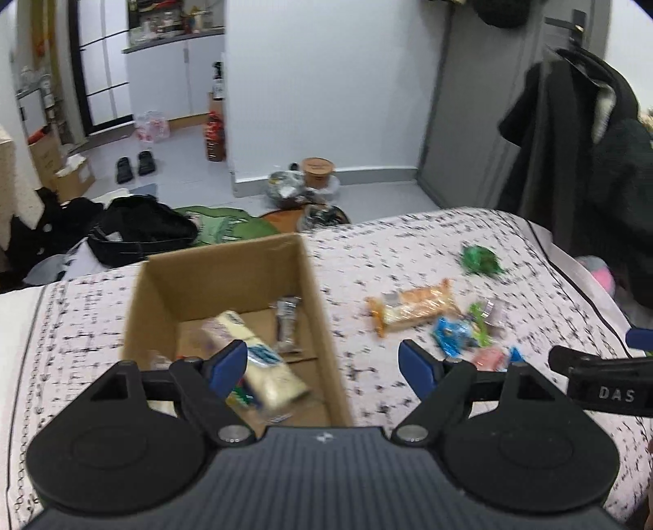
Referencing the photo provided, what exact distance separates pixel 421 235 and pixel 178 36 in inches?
90.23

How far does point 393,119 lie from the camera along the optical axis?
1.262 metres

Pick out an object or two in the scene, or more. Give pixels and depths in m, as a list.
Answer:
- green packet [480, 260]: 0.346 m
- orange cracker pack [412, 303]: 0.309 m
- open cardboard box [228, 260]: 0.270 m
- black bag [138, 228]: 0.850 m

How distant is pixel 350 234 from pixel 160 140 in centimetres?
208.6

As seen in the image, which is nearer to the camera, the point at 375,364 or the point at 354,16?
the point at 375,364

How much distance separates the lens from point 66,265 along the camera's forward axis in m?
0.797

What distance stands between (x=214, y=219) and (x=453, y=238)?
1022 millimetres

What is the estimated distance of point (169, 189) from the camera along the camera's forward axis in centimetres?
136.5

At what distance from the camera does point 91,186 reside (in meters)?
1.406

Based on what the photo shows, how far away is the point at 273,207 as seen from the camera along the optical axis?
49.84 inches

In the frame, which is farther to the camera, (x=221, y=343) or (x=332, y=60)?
(x=332, y=60)

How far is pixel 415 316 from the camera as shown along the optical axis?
0.989 ft

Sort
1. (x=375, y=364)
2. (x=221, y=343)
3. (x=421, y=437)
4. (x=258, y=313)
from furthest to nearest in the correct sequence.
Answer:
1. (x=258, y=313)
2. (x=375, y=364)
3. (x=221, y=343)
4. (x=421, y=437)

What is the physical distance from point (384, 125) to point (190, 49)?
1.586 metres

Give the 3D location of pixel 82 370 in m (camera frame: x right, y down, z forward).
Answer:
(-0.272, 0.112, 0.249)

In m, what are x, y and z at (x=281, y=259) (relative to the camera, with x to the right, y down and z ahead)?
(-0.038, -0.012, 0.279)

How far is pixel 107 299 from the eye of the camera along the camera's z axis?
0.318 metres

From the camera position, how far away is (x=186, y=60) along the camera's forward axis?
1656mm
